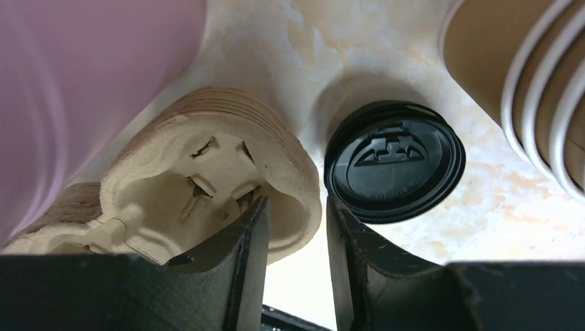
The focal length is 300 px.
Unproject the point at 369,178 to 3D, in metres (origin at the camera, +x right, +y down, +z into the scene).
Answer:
(0.052, 0.010, 0.217)

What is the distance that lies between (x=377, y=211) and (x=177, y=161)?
0.149 meters

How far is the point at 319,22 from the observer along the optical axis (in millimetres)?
181

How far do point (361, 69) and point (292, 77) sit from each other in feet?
0.149

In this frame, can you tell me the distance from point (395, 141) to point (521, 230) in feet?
0.628

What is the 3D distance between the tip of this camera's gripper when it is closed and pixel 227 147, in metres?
0.053

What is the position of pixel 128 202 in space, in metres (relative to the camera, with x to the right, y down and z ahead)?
(-0.089, 0.019, 0.156)

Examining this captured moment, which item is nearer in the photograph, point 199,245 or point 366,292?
point 366,292

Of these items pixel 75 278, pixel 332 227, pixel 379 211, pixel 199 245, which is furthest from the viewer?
pixel 379 211

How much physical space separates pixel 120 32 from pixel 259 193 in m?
0.118

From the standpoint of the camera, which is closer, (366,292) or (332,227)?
(366,292)

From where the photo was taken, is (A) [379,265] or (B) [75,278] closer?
(B) [75,278]

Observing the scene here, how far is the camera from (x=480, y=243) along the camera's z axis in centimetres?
29.3

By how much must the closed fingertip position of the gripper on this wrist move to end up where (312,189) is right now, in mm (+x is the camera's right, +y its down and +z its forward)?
(7, -7, 4)

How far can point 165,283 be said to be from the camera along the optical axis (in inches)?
1.64

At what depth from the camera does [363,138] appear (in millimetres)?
191

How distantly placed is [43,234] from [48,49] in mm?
168

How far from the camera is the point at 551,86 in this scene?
0.310 ft

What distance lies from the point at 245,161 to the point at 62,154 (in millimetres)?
110

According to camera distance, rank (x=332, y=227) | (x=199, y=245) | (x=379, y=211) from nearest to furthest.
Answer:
(x=199, y=245), (x=332, y=227), (x=379, y=211)

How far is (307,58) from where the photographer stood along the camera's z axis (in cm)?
19.3

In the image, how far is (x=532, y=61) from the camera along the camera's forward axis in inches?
4.02

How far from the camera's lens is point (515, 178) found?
0.250m

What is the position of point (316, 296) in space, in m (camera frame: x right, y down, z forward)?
(0.021, 0.147, 0.333)

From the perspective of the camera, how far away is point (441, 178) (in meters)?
0.214

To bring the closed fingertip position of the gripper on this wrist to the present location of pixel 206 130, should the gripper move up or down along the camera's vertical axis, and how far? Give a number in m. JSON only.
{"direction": "up", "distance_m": 0.036}

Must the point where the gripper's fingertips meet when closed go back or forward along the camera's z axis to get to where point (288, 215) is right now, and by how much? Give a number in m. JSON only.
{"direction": "forward", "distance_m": 0.026}
